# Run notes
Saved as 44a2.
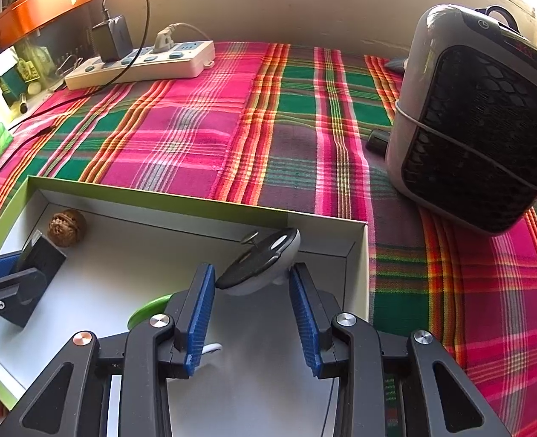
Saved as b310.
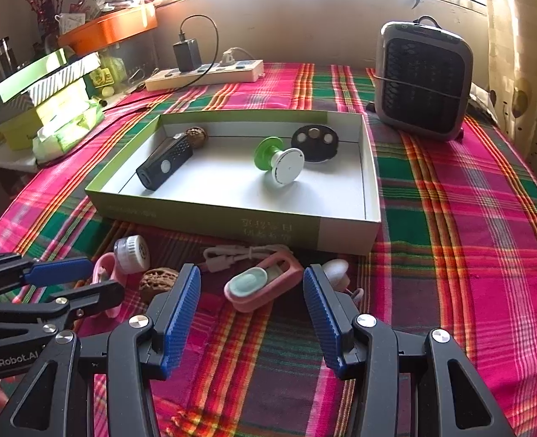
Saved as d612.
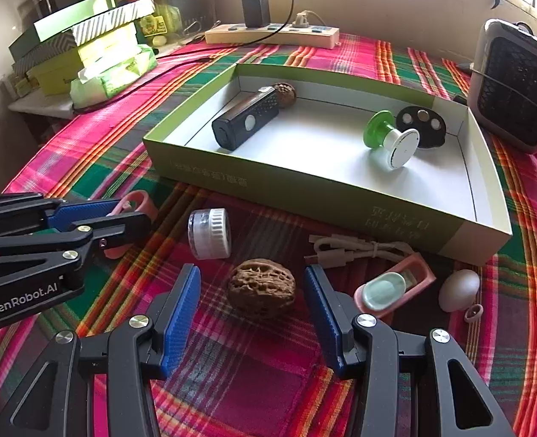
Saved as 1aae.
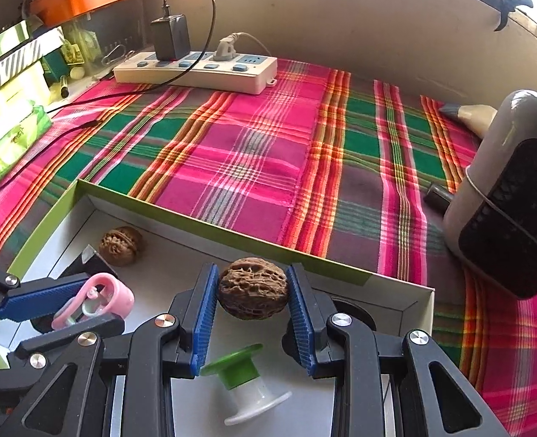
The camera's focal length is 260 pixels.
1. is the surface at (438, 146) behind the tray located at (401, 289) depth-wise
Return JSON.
{"answer": true}
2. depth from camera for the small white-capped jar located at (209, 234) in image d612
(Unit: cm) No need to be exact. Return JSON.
{"answer_cm": 13}
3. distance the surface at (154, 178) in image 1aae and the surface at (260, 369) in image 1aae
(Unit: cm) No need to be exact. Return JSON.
{"answer_cm": 16}
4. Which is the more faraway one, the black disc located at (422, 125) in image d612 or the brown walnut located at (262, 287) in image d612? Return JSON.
{"answer": "black disc"}
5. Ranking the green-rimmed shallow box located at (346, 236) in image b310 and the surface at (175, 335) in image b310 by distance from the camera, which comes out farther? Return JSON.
{"answer": "green-rimmed shallow box located at (346, 236) in image b310"}
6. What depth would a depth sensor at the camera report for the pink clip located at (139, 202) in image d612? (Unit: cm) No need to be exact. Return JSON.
{"answer_cm": 16}
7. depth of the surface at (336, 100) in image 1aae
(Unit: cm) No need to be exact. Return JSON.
{"answer_cm": 29}
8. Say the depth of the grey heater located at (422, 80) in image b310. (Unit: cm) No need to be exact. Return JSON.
{"answer_cm": 22}
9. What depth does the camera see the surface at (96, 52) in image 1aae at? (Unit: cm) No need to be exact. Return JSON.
{"answer_cm": 35}
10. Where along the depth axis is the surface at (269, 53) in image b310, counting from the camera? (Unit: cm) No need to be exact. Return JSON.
{"answer_cm": 56}
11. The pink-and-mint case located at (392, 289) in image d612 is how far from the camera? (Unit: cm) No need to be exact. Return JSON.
{"answer_cm": 10}
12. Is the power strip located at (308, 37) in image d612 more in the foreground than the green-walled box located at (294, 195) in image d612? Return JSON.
{"answer": false}
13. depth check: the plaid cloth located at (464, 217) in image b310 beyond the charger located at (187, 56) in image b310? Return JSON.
{"answer": false}
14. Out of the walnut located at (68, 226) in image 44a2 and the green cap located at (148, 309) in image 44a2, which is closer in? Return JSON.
{"answer": "green cap"}
